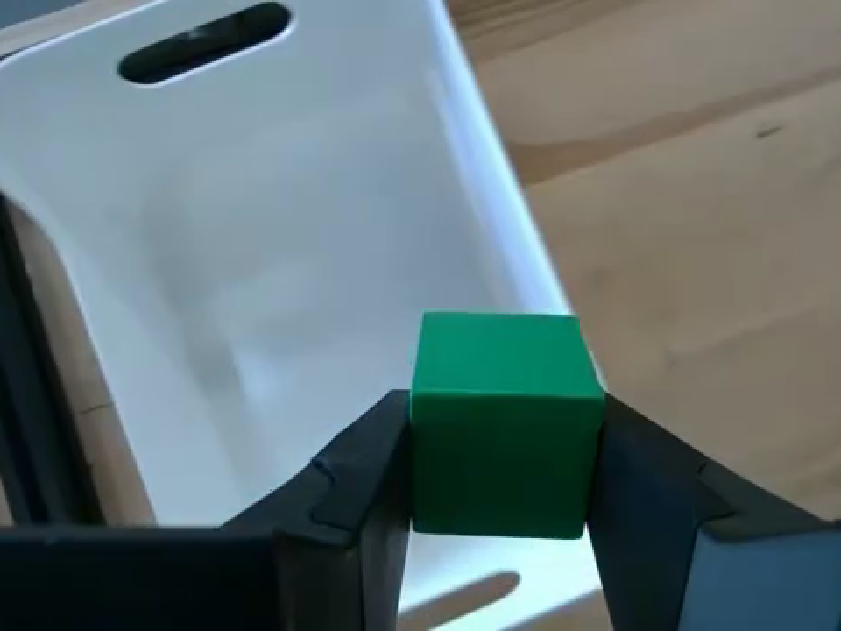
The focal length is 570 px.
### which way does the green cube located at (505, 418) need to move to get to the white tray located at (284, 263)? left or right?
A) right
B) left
B

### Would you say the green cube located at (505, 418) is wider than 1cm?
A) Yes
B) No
A

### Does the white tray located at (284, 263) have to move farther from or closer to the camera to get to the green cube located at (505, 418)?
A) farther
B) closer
B

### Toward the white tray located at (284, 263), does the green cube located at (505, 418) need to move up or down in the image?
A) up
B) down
A

